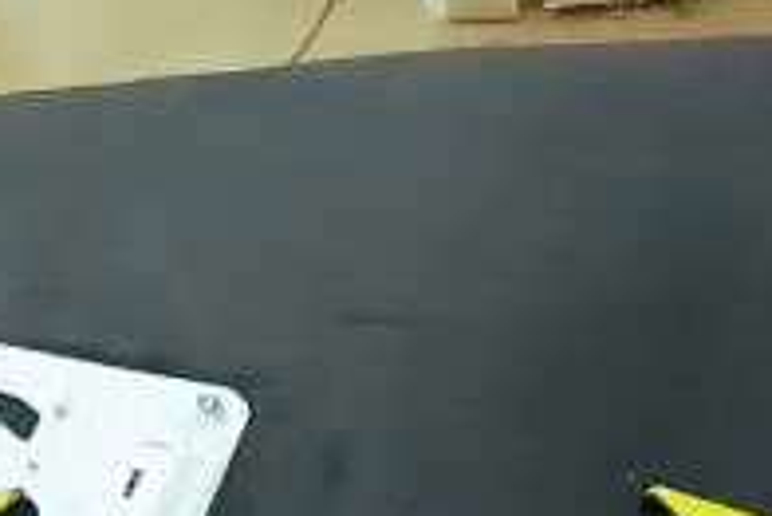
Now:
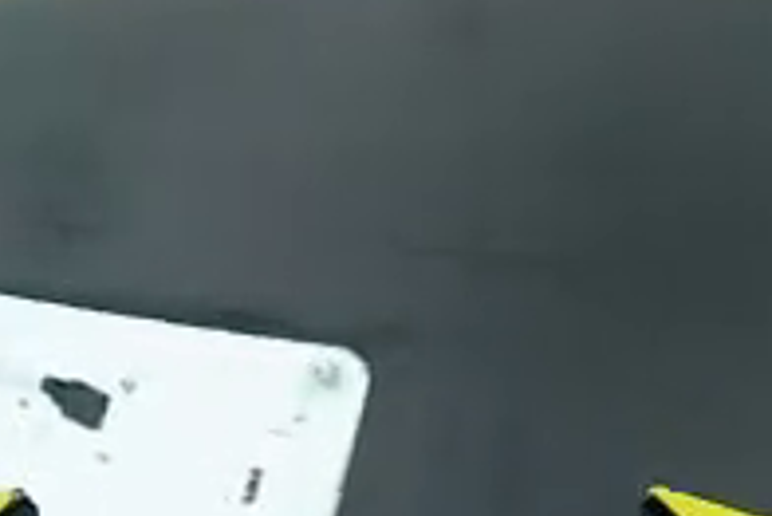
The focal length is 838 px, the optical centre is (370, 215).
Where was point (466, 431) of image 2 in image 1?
[319, 452]
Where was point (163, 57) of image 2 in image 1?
[135, 149]
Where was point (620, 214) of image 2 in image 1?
[475, 276]
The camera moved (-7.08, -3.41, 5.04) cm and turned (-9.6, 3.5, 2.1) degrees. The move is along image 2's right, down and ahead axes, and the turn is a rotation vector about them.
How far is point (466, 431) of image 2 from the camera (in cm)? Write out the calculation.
Match in image 1: (319, 452)
Lens distortion: too large to triangulate
Depth by eye ≈ 28.0 cm
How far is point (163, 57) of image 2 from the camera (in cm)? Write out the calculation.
Match in image 1: (135, 149)
Lens distortion: too large to triangulate
Depth by eye ≈ 44.4 cm
